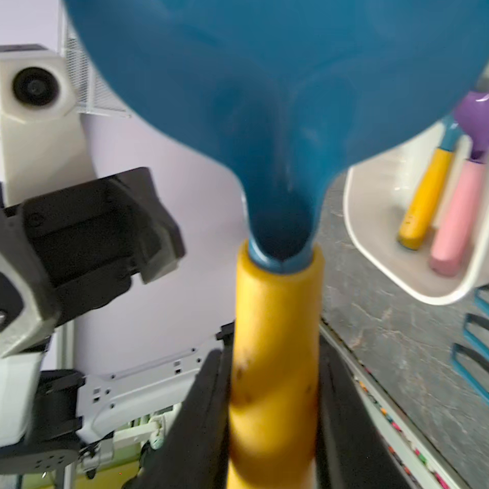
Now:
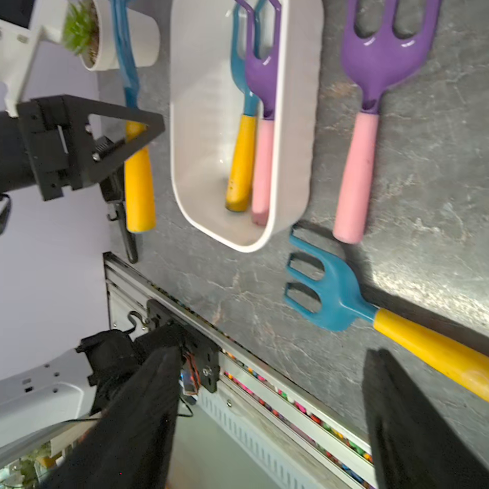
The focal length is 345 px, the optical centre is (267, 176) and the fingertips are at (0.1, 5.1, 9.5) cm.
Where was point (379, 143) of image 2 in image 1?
out of view
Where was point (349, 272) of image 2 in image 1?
out of view
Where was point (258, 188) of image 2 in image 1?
[445, 234]
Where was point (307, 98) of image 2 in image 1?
out of view
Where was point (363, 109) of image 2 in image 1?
out of view
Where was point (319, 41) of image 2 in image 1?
out of view
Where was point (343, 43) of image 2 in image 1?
out of view
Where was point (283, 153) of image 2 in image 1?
out of view
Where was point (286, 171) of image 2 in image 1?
out of view
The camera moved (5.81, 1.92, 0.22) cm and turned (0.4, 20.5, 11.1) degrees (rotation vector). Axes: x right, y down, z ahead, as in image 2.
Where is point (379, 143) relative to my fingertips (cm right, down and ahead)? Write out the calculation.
In image 1: out of view, so can't triangulate
Estimated depth ≈ 28.4 cm
Right of the camera ≈ 9.2 cm
Down from the camera ≈ -2.5 cm
From the fingertips = (right, down, depth) - fingertips = (9.2, -2.5, 28.4) - (0.1, 5.1, 9.5) = (9.1, -7.6, 18.9) cm
Would the fingertips close on that exact spot? no
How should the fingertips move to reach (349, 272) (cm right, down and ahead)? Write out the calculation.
In image 1: out of view, so can't triangulate
Estimated depth ≈ 29.9 cm
Right of the camera ≈ 7.1 cm
Down from the camera ≈ 7.8 cm
From the fingertips = (right, down, depth) - fingertips = (7.1, 7.8, 29.9) - (0.1, 5.1, 9.5) = (7.0, 2.7, 20.4) cm
Would the fingertips close on that exact spot? no
